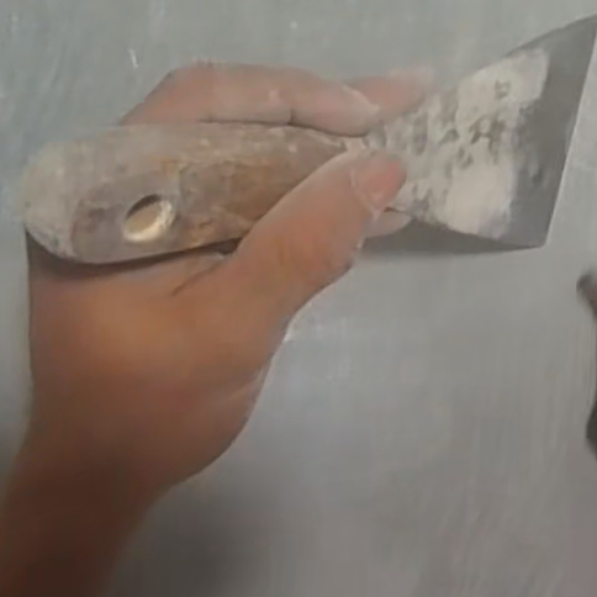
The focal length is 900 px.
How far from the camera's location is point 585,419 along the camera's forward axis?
31.9 centimetres

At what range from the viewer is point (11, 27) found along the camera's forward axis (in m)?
0.278

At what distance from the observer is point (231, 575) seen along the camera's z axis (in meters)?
0.359

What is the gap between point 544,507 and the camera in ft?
1.105

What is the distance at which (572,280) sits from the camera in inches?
11.76

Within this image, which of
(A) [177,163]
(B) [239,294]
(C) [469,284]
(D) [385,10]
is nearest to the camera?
(A) [177,163]

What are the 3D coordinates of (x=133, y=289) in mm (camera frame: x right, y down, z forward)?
(-36, -2, 197)

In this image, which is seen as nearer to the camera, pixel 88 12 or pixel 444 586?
pixel 88 12

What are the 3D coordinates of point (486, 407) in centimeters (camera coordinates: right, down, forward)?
(6.6, 3.8, 32.1)

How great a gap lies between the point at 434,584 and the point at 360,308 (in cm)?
12.0

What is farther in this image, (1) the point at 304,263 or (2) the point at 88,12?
(2) the point at 88,12

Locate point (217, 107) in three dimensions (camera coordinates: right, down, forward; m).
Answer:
(-0.017, -0.041, 0.190)

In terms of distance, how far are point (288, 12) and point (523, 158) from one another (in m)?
0.083

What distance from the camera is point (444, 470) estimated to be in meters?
0.332

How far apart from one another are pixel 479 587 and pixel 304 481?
0.270 ft

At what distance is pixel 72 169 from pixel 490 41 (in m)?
0.155

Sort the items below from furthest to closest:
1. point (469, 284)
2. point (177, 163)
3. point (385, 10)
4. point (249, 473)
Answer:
point (249, 473), point (469, 284), point (385, 10), point (177, 163)

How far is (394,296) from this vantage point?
0.305 m

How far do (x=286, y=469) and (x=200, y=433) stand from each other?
126mm

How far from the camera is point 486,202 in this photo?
26.1 cm

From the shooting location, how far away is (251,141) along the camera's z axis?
0.614 feet

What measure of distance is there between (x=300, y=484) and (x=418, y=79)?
0.174 m

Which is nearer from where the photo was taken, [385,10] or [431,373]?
[385,10]
